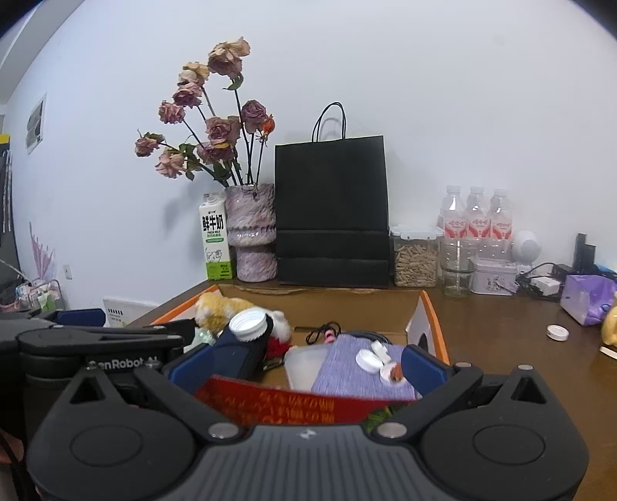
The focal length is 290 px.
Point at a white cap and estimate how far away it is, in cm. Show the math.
Position in the image: (249, 324)
Opposite edges: (231, 332), (265, 318)
Apparent size = sqrt((265 - 231)**2 + (332 - 318)**2) = 37 px
Physical size ~ 4.0 cm
Distance from the camera = focal length * physical size / apparent size = 290 * 4.0 / 37 = 31.4 cm
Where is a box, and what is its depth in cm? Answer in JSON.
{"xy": [213, 220], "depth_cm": 71.9}
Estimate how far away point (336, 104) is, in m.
0.607
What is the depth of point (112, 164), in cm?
90.3
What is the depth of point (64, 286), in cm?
127.0
